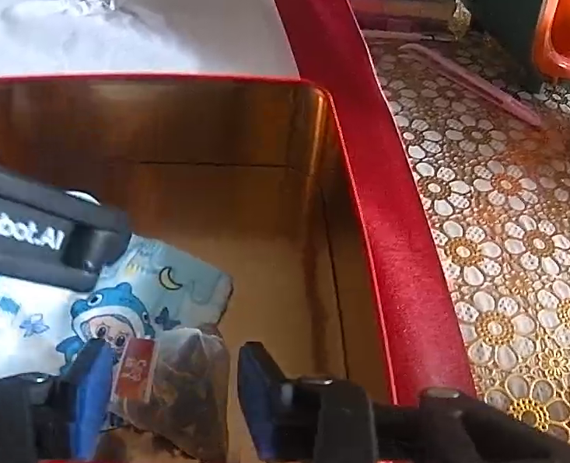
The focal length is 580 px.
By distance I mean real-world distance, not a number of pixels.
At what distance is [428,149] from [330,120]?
108 millimetres

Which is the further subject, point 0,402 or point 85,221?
point 85,221

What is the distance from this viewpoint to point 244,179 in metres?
0.280

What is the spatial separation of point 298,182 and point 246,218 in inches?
1.20

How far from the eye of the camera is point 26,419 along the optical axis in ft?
0.259

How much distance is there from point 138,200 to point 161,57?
0.139 m

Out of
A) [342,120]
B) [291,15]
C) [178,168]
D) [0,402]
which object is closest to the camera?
[0,402]

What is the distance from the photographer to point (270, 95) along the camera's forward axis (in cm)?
25.3

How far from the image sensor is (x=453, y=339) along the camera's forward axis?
0.234 metres

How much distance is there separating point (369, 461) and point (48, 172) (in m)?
0.243

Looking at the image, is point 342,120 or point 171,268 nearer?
point 171,268

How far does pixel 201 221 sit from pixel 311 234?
0.169ft

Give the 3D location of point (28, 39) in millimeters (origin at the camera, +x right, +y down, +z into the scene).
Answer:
(-182, -141, 375)

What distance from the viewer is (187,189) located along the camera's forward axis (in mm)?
277

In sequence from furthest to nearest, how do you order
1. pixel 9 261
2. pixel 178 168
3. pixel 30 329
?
pixel 178 168 > pixel 30 329 > pixel 9 261

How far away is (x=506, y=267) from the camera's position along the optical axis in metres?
0.270

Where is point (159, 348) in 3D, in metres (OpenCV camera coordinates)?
(-0.037, 0.036, 0.170)

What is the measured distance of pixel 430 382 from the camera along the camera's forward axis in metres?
0.219

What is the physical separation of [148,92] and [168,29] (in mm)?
159

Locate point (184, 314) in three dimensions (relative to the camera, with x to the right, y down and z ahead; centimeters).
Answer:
(-3.7, 3.1, 21.4)

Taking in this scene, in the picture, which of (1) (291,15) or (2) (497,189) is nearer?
(2) (497,189)

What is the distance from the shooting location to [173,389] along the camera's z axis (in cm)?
16.7

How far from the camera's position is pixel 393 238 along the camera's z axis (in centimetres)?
26.5
